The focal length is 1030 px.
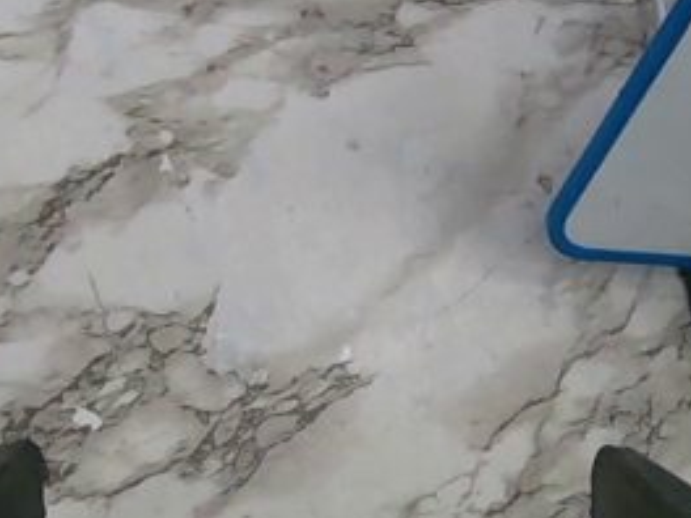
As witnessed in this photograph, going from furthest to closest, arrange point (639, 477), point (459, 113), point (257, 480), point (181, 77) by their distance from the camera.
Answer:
point (459, 113)
point (181, 77)
point (257, 480)
point (639, 477)

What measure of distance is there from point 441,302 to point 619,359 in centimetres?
7.2

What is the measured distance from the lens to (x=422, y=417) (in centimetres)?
34.0

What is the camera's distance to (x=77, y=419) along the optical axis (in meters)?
0.304

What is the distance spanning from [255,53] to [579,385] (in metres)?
0.162

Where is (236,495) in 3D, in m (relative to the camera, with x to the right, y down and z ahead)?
(-0.034, 0.073, 0.313)

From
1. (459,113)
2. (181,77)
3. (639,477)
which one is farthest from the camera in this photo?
(459,113)

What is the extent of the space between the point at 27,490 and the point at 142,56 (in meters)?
0.226

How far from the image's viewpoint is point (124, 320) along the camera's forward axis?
318mm

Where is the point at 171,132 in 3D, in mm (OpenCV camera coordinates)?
(-57, -41, 341)

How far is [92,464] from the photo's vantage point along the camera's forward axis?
0.302 m

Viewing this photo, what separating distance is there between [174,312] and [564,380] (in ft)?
0.456

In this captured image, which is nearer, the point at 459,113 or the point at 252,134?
the point at 252,134

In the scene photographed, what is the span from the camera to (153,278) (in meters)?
0.325

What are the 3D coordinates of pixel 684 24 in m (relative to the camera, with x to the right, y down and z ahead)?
(0.092, -0.063, 0.282)

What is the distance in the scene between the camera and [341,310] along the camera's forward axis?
0.342m

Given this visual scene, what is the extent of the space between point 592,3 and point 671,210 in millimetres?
111

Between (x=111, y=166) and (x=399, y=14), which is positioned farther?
(x=399, y=14)

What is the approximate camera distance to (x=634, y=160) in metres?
0.321

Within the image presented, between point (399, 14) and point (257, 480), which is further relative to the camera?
point (399, 14)

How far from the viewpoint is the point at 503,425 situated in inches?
13.73

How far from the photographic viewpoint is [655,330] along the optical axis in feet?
1.245

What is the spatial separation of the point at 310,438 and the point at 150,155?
10.5 centimetres
